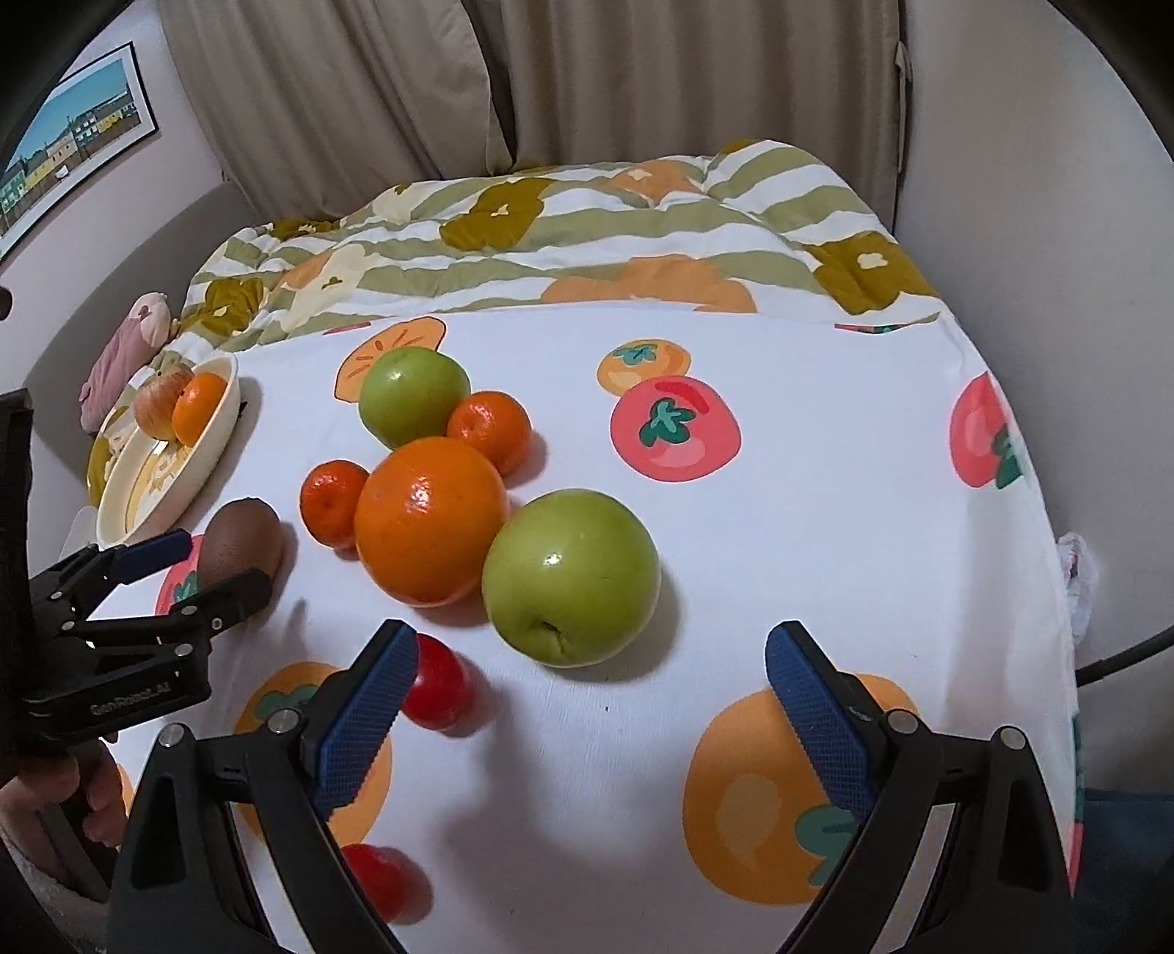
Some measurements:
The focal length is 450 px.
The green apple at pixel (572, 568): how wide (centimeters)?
Around 5.3 cm across.
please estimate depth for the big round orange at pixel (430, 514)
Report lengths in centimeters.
The camera is 13.8 cm from the big round orange at pixel (430, 514).
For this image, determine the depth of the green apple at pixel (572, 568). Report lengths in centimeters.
That's 11.8 cm.
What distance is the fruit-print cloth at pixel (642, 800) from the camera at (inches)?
The depth is 4.7 in.
